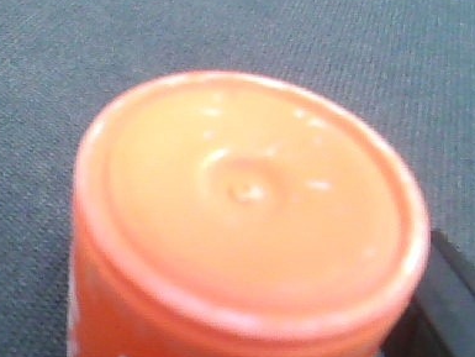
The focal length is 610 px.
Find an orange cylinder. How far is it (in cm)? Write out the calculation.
Position in the image: (251, 243)
Opposite edges: (72, 245), (427, 245)
Size in the image = 427 − 72 = 355 px
Physical size ≈ 4.5 cm
Depth = focal length × physical size ÷ size in the image = 610 × 4.5 ÷ 355 = 7.7 cm
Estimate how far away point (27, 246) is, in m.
0.140
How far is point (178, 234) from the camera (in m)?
0.074
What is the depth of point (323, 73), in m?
0.212
